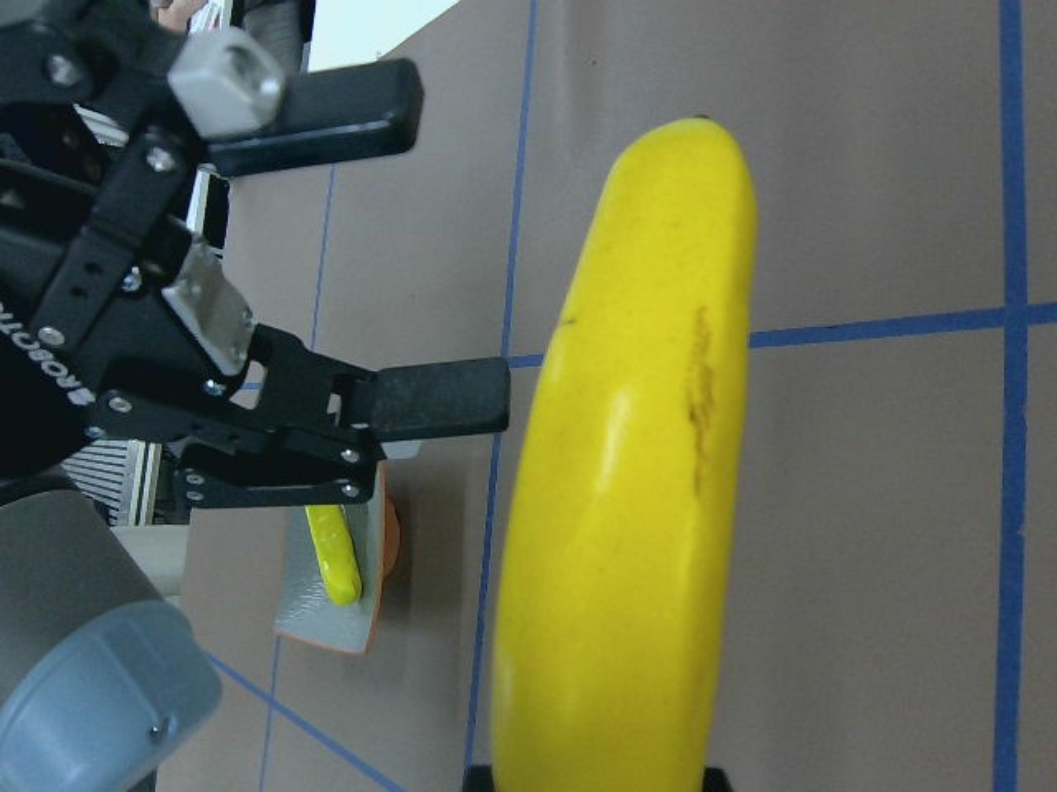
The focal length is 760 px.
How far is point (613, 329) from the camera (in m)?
0.13
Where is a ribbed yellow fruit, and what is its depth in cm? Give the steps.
Location: (621, 515)
Endpoints: (523, 447), (737, 469)
Span in pixels = sqrt((737 - 523)**2 + (469 - 447)**2) = 215 px
True span ~ 3.6 cm
Distance = focal length * true span / span in pixels = 760 * 3.6 / 215 = 12.7 cm
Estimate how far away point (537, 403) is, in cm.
13.6
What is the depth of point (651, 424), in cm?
12.1
